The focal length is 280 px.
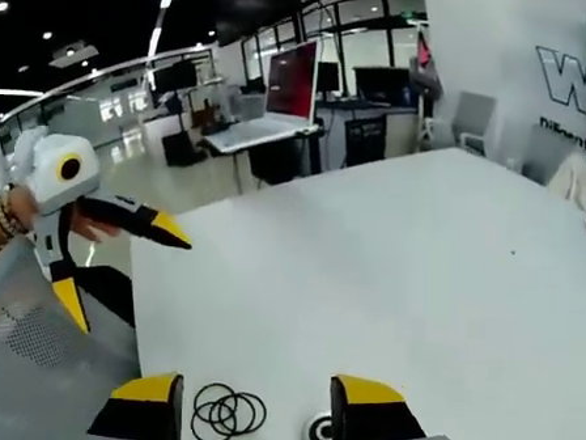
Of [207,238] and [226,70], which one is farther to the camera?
[226,70]

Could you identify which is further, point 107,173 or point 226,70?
point 226,70

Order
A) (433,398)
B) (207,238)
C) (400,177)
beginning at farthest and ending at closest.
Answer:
1. (400,177)
2. (207,238)
3. (433,398)

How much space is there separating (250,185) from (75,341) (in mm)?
2568

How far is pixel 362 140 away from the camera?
2071 millimetres

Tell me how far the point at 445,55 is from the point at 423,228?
2090 mm

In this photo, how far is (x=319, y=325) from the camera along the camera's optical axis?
295mm

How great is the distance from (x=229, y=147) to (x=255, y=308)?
1.397 feet

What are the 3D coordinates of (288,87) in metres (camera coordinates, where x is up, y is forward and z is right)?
(0.397, 0.760, -0.004)

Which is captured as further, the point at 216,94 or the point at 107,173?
the point at 216,94

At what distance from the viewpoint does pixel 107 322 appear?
0.863 ft

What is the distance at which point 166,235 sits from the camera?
247mm

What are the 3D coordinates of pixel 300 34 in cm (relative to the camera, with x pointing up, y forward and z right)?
(54.5, 68.3, 3.9)

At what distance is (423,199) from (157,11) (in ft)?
13.183

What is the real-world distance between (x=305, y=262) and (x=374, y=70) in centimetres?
301.2

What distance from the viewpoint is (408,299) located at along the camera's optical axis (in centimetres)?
32.0

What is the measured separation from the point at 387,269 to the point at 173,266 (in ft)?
1.062

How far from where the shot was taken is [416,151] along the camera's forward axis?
7.345 ft

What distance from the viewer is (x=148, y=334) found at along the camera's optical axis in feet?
0.918

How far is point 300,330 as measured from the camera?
289mm

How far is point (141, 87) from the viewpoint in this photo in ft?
13.017

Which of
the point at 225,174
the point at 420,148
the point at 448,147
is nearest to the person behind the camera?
the point at 448,147

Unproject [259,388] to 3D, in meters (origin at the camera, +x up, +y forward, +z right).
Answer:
(-0.160, 0.227, -0.028)
